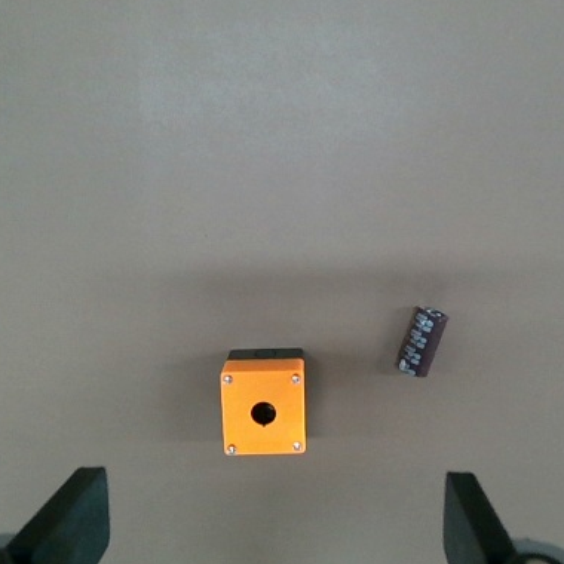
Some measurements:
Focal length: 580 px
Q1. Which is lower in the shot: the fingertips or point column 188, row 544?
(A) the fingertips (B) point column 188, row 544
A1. (B)

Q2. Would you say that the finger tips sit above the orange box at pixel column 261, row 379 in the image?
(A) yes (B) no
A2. (B)

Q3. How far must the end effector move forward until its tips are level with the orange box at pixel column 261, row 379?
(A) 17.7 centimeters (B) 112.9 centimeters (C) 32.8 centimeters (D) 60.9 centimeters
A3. (C)

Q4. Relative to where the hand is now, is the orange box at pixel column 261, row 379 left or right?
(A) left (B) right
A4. (A)

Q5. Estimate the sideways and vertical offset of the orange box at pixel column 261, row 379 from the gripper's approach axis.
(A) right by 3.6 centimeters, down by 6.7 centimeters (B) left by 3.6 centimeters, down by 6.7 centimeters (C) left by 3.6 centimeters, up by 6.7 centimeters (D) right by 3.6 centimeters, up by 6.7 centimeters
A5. (B)

